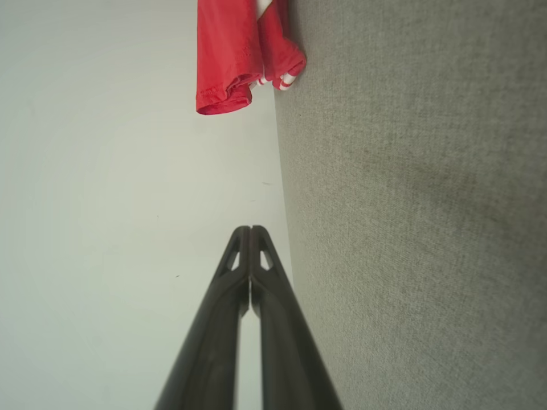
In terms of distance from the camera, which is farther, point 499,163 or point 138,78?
point 138,78

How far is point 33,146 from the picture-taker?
0.46 meters

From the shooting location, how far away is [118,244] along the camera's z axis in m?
0.56

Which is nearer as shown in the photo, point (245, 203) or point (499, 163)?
point (499, 163)

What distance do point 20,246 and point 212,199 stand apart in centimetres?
39.6

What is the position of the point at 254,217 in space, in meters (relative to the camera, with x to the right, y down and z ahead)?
(-0.040, 0.028, 0.596)

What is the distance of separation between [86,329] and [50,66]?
22.50 inches

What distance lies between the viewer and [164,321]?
0.67 m

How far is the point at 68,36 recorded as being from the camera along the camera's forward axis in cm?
40.0

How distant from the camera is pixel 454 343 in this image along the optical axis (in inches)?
5.74

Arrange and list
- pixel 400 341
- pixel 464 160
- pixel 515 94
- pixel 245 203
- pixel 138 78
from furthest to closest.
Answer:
pixel 245 203, pixel 138 78, pixel 400 341, pixel 464 160, pixel 515 94

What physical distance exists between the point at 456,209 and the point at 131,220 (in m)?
0.55

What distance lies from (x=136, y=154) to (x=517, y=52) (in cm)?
51.8

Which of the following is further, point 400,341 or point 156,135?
point 156,135

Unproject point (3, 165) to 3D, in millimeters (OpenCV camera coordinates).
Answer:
(-478, -70, 459)

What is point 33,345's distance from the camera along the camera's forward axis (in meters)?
0.62

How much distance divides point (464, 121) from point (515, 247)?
5.5cm

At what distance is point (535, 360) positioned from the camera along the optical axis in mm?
108

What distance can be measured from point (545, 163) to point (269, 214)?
51.7 centimetres

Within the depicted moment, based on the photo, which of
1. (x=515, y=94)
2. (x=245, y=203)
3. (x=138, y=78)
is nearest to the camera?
(x=515, y=94)

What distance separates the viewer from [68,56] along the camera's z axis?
41.1 cm

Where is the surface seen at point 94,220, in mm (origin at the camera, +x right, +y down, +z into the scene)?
(-351, 30, 531)

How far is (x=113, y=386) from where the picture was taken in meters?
0.73
